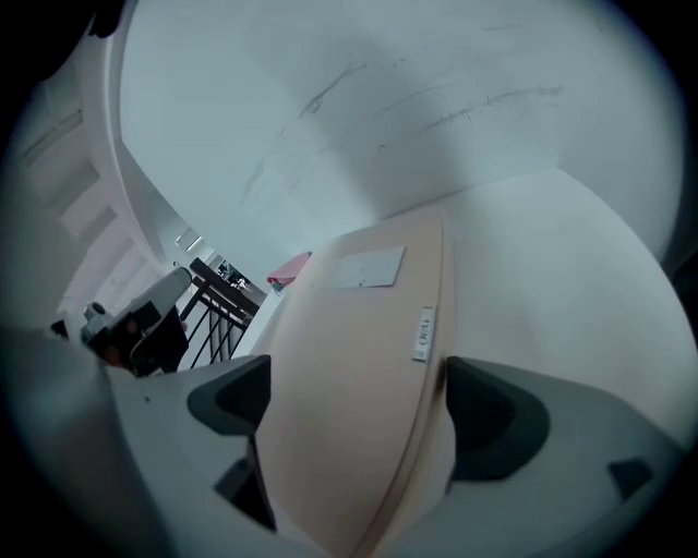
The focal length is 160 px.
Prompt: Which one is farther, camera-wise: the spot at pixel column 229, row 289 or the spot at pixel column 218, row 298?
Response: the spot at pixel column 218, row 298

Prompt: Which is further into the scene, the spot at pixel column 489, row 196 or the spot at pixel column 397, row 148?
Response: the spot at pixel column 397, row 148

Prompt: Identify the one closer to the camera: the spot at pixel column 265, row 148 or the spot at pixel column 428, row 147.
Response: the spot at pixel column 428, row 147

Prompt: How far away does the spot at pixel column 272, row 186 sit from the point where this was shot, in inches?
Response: around 15.7 inches

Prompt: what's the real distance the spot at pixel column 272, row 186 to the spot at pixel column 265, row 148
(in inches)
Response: around 4.2 inches

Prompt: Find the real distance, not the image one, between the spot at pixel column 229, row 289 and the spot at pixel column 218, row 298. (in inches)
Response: around 22.3 inches

